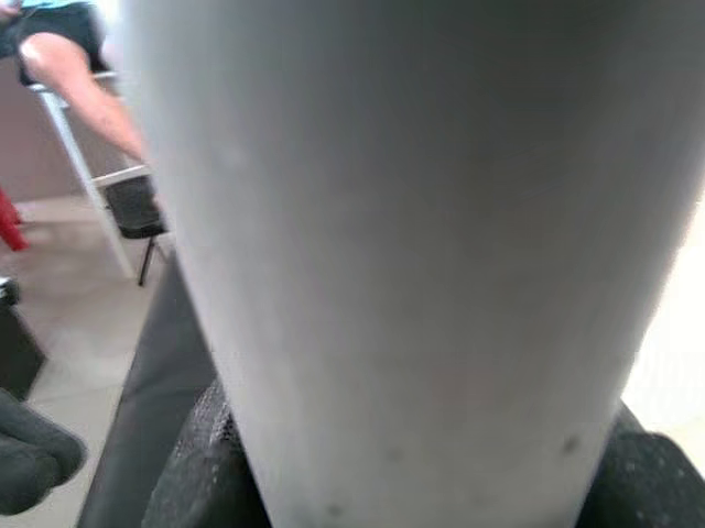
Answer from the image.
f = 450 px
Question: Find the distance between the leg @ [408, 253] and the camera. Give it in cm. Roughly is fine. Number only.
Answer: 4

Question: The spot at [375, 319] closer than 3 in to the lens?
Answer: Yes.

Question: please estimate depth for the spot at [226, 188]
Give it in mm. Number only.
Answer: 44

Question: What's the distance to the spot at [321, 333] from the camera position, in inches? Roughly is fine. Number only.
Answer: 2

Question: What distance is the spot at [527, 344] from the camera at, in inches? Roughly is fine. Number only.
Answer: 2

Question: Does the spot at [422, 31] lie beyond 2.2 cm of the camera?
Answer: Yes.

